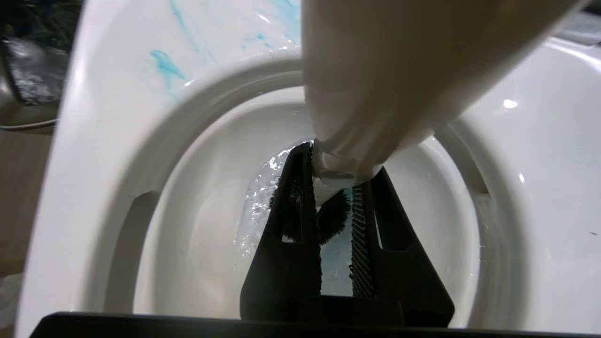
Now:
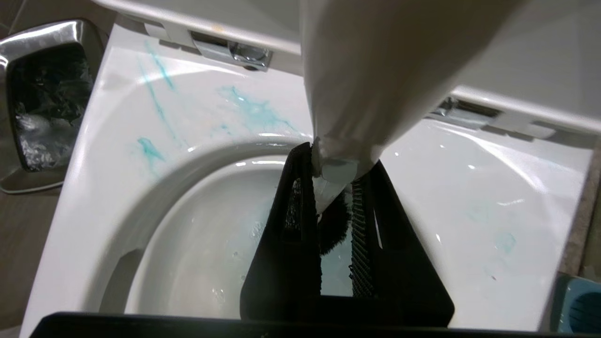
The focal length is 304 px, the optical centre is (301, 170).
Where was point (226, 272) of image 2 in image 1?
[248, 222]
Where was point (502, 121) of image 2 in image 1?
out of view
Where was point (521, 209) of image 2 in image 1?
out of view
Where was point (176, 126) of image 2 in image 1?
[199, 34]
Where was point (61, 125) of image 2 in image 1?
[58, 54]
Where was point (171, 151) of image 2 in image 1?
[193, 68]
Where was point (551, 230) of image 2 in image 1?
out of view
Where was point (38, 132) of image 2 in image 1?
[32, 61]
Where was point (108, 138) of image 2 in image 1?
[113, 50]
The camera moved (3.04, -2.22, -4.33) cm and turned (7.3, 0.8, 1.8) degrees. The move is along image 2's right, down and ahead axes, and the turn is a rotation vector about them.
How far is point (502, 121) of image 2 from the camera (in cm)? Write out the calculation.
Match in image 1: out of view, so can't triangulate
Depth by eye ≈ 20.8 cm
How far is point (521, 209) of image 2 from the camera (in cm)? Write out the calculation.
Match in image 1: out of view, so can't triangulate
Depth by eye ≈ 22.4 cm
